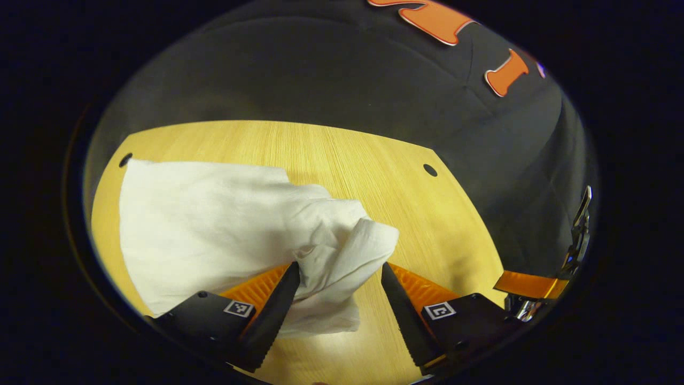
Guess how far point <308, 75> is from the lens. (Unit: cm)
25.9 centimetres

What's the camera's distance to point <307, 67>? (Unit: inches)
9.4 inches

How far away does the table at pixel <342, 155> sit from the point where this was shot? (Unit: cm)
38.2 centimetres

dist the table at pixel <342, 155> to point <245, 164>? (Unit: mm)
212 millimetres

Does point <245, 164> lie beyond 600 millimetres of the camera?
no

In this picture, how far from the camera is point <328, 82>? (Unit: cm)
28.3 centimetres

